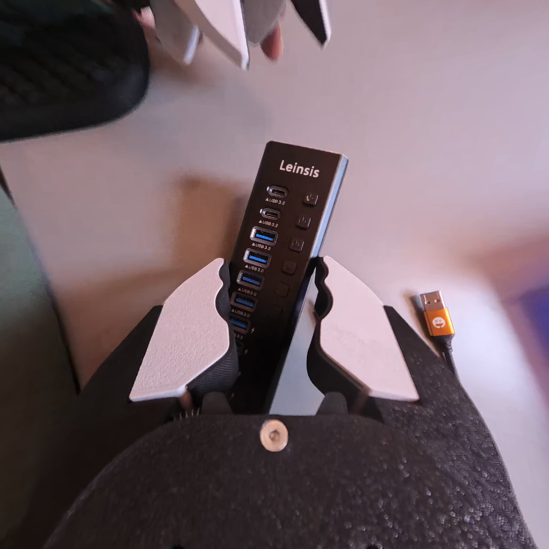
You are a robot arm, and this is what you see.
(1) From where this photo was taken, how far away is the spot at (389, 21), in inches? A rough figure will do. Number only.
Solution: 9
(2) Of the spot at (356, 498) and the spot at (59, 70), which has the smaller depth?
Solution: spot at (356, 498)
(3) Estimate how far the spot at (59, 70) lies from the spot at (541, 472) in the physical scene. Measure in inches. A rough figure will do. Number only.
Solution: 18
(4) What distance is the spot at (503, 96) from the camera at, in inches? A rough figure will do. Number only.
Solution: 8
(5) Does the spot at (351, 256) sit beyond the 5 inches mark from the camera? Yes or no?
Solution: yes
